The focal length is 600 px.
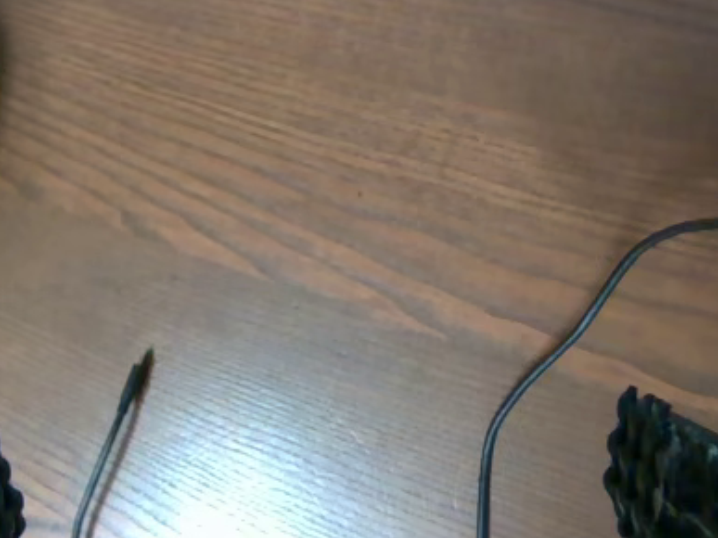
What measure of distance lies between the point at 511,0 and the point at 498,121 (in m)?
0.07

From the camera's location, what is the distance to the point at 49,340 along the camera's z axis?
36.3 cm

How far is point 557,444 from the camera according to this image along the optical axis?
1.044 ft

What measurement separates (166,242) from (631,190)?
25.9cm

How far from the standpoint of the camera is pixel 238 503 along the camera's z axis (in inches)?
13.30

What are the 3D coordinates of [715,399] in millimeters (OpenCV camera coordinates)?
(170, 63, 311)

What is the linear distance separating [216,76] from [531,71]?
0.600 feet

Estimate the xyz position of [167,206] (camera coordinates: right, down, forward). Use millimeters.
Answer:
(-117, -38, 358)

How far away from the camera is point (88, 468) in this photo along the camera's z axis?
0.35 meters

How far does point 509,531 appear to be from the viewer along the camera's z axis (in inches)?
12.52

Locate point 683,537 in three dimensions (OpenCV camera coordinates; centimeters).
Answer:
(3.9, 3.3, 7.9)

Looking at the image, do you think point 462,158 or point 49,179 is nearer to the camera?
point 462,158

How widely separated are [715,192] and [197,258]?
0.28 metres

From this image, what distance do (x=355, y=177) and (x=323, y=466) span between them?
0.16 m

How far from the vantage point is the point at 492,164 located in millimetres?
334

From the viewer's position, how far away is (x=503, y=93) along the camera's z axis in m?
0.34

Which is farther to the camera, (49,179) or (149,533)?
(49,179)

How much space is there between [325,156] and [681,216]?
0.613 ft

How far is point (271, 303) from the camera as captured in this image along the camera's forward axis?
34.5cm

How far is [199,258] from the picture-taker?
1.158 feet

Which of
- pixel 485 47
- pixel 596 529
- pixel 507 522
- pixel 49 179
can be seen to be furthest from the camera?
pixel 49 179

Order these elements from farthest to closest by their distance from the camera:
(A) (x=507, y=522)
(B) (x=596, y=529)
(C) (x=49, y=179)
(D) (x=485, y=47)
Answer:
(C) (x=49, y=179) > (D) (x=485, y=47) > (A) (x=507, y=522) > (B) (x=596, y=529)
